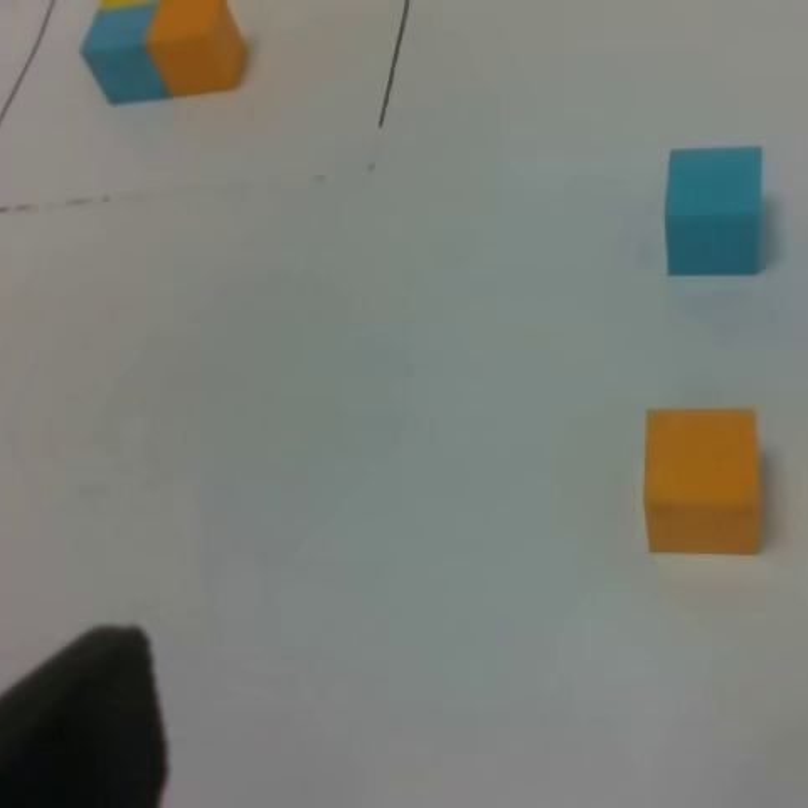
Operator: how much do we shift the wrist sideways to center the fingers on the orange cube at pixel column 699, row 480
Robot: 6.9 cm right
Operator: How far left/right must the TCP travel to sit in line with the blue cube at pixel column 714, row 206?
Robot: 9.1 cm right
Operator: The blue cube at pixel column 714, row 206: still ahead of the fingertips after they advance 54 cm in the direction they face? Reply YES or NO.
Robot: NO
Operator: After a 60 cm push forward along its pointing axis, is the end effector still shy of the orange cube at pixel column 699, row 480? Reply YES or NO.
Robot: NO
